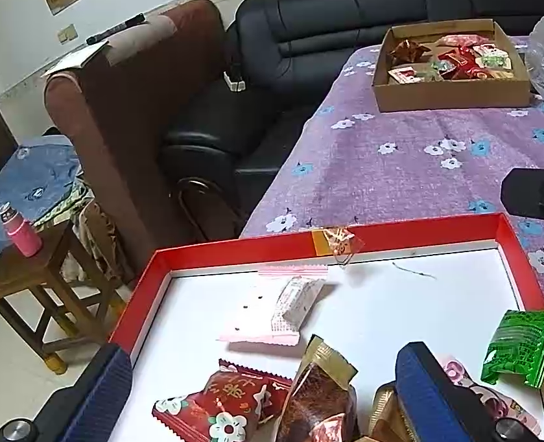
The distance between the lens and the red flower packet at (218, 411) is 17 cm.
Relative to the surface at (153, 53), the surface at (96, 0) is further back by 56 cm.
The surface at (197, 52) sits 159 cm from the camera.
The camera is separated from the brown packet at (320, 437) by 13 cm.
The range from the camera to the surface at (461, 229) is 25 cm.
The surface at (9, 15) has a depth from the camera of 208 cm.
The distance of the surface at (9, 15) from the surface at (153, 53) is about 179 cm.
